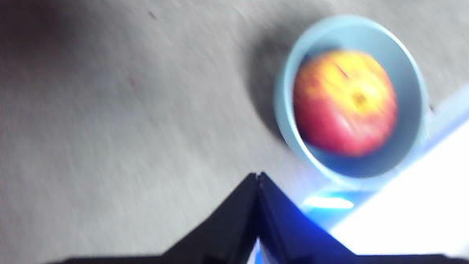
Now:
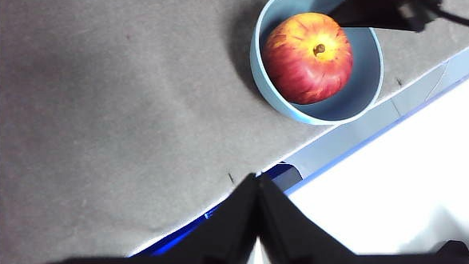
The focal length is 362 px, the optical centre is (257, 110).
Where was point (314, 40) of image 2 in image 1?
[354, 88]
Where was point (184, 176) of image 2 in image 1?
hidden
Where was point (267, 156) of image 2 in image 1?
hidden
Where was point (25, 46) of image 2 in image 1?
[7, 101]
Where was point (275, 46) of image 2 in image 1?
[306, 90]
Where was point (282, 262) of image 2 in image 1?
on the gripper
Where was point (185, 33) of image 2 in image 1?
[198, 69]
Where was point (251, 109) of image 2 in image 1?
[273, 155]
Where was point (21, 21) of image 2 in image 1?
[0, 69]
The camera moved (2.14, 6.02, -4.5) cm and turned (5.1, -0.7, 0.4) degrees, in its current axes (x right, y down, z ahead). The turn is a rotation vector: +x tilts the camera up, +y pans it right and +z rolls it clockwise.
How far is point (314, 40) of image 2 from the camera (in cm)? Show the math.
Same point in image 1: (354, 88)
Lens distortion: small
Without the rotation = (354, 88) rotated by (-5.1, 0.7, -0.4) degrees = (359, 120)
Parallax in y = 120 - 40 = 80 px
Pixels from centre = 120 - 110 = 10 px
Depth = (focal length * move down - pixels from centre * move ahead) / parallax = (362 * 6.02 - 10 * (-4.5)) / 80 = (2179.24 - (-45)) / 80 = 2224.24 / 80 = 27.8 cm
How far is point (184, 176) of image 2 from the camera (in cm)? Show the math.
Same point in image 1: hidden, so can't triangulate
Depth ~ 28.4 cm
